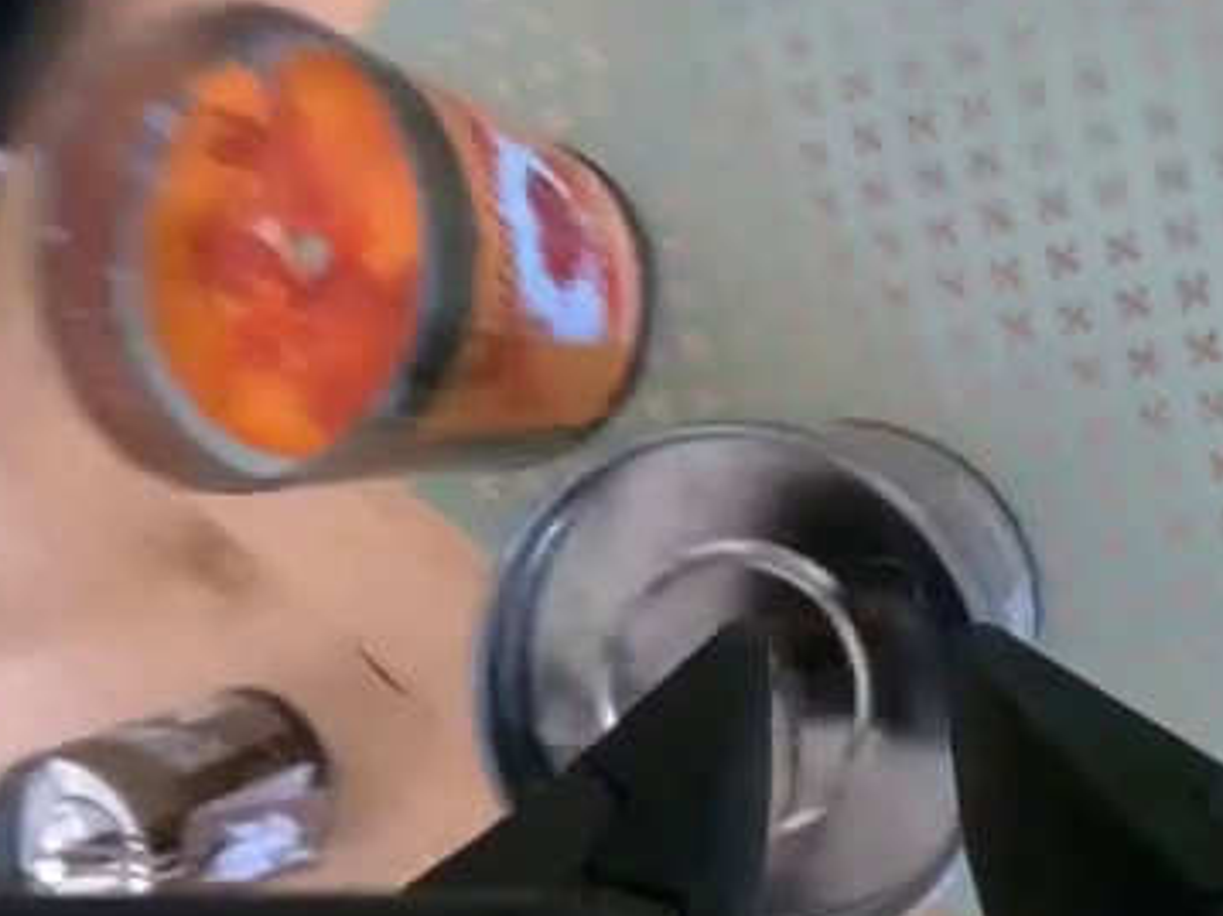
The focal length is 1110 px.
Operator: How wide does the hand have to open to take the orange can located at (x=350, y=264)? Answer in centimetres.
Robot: ~6.7 cm
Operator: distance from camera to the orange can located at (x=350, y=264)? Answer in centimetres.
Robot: ~18.8 cm
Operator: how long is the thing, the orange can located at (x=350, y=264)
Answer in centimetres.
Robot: ~10.7 cm
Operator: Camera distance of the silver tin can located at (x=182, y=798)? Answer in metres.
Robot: ~0.365 m
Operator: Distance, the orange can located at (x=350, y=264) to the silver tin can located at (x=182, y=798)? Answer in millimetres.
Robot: ~258 mm
